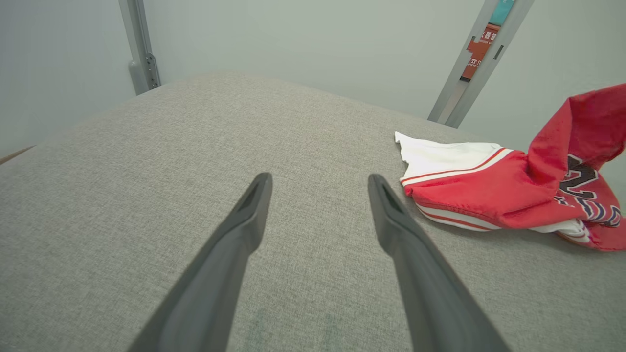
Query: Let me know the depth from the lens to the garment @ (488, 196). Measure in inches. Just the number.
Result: 8.5
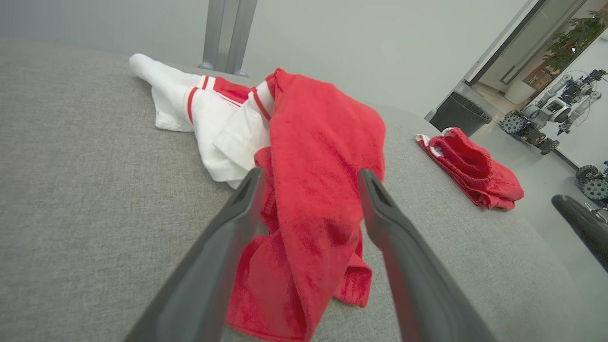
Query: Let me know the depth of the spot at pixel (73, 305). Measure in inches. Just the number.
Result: 4.2
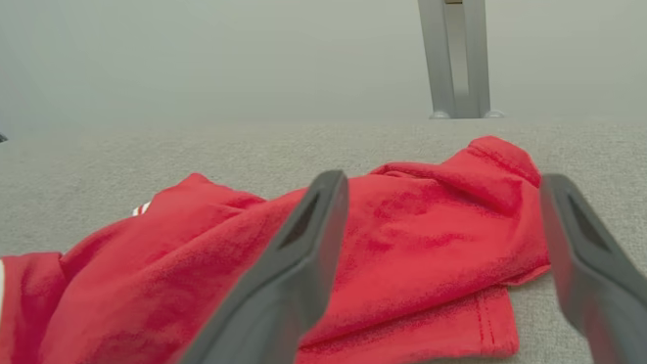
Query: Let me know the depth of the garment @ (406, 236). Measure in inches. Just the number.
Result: 10.5
